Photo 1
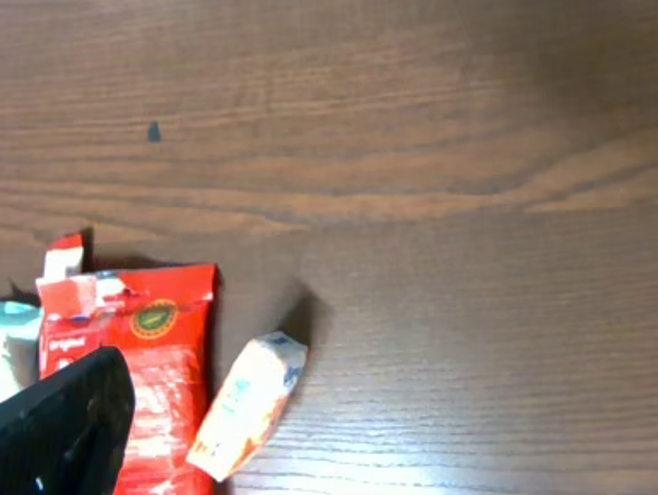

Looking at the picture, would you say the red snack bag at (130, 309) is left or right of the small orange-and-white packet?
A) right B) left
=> B
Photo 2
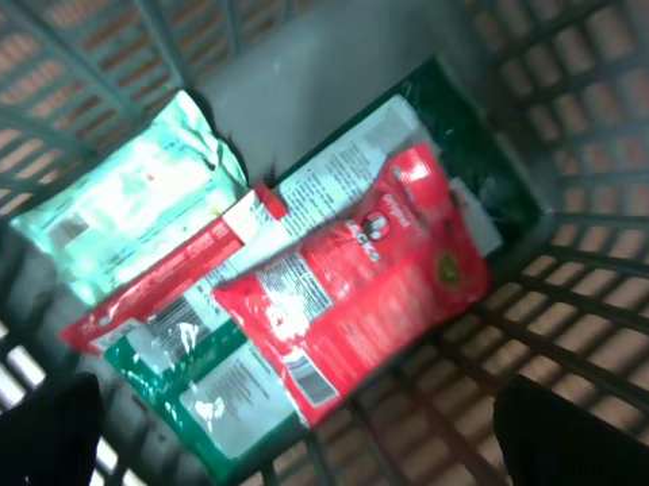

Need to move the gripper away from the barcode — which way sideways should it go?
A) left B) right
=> A
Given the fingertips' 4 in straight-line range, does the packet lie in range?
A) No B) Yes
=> A
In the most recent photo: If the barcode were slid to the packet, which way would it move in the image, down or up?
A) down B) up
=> B
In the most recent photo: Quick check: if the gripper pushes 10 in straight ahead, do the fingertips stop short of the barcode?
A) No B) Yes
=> A
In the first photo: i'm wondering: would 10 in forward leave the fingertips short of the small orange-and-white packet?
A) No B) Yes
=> A
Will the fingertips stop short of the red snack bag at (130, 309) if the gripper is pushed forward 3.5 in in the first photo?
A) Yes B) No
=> A
